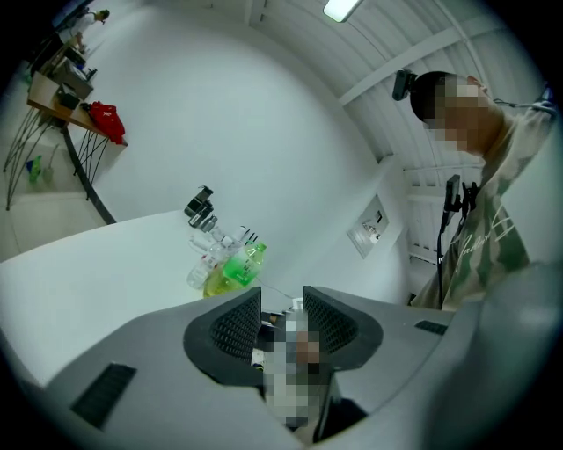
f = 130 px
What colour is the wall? The wall is white.
Camera distance of the spot at pixel (317, 111), in cm? Just the number. 113
Say the depth of the spot at pixel (366, 176). (Unit: cm) Just the number. 143
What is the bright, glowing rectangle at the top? A ceiling light.
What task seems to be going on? It's not clear, but a person wearing head-mounted gear seems to be using the gripper near a table with bottles on it.
Which object has the greater depth, the spot at (235, 269) or the spot at pixel (346, 161)? spot at pixel (346, 161)
Which is nearer in depth, the spot at pixel (310, 186) or the spot at pixel (228, 177)? spot at pixel (228, 177)
